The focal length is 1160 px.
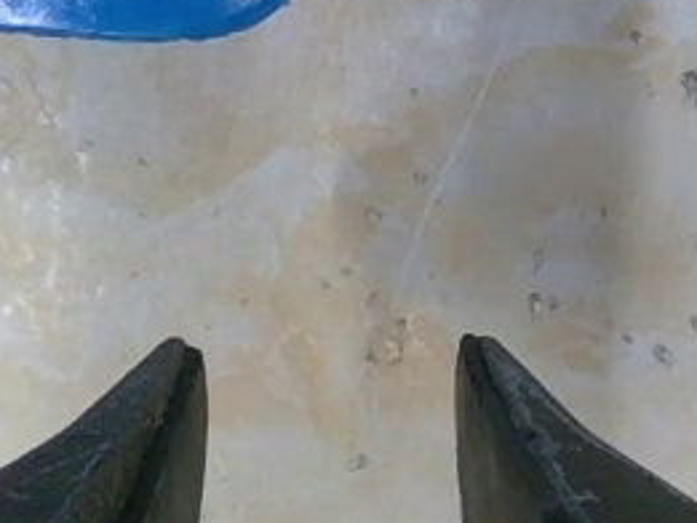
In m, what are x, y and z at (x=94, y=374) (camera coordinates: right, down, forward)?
(-0.046, 0.020, 0.211)

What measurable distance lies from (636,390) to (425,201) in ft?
0.15

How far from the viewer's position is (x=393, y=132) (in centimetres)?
18.2

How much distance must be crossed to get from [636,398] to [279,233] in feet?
0.21

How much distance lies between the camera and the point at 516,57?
174mm

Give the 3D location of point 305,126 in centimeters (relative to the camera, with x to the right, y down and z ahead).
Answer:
(-0.7, -2.2, 18.6)

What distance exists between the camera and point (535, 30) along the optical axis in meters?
0.17

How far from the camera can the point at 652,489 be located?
0.320 ft

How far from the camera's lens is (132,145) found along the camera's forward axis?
0.639 ft

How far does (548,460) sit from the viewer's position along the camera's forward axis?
0.331 ft

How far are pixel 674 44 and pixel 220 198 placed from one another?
0.08m

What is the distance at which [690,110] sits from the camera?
0.17 meters

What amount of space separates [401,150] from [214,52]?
0.03 m

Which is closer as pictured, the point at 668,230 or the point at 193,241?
the point at 668,230

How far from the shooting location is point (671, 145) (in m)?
0.17

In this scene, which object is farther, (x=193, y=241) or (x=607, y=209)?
(x=193, y=241)

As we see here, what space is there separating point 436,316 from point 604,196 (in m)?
0.03

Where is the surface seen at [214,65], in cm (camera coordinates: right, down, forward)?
(-2.2, -3.2, 18.7)

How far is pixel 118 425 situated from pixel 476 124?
8.8cm

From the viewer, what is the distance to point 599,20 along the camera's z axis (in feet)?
0.55
